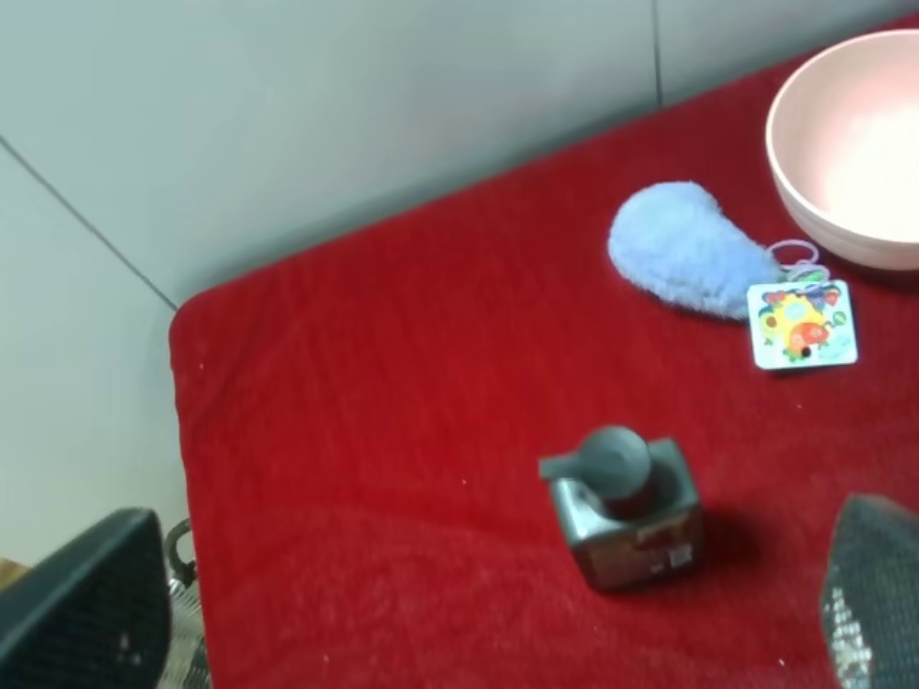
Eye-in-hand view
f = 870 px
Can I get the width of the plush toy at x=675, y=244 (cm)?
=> 5.9
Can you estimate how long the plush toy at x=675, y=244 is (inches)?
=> 3.8
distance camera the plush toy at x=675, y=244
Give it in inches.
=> 19.6
